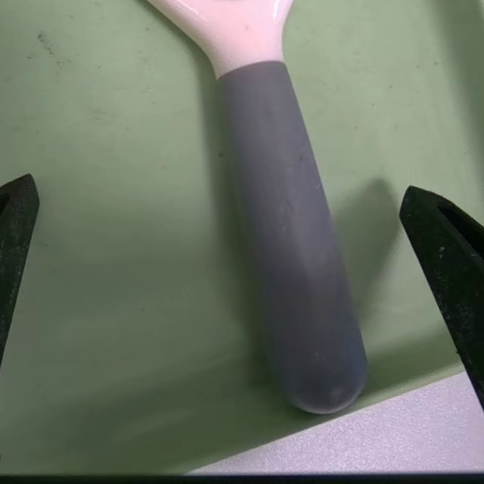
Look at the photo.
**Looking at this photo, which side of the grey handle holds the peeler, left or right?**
Left

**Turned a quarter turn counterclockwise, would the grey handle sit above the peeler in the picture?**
Yes

